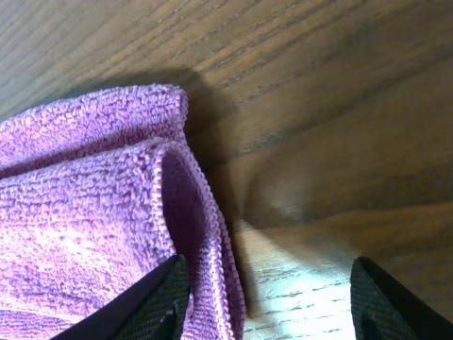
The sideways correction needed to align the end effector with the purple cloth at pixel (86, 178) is 6.6 cm to the left.
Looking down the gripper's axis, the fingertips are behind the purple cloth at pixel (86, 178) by 2.7 cm.
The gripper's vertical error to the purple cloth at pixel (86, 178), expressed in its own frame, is 2.2 cm up.
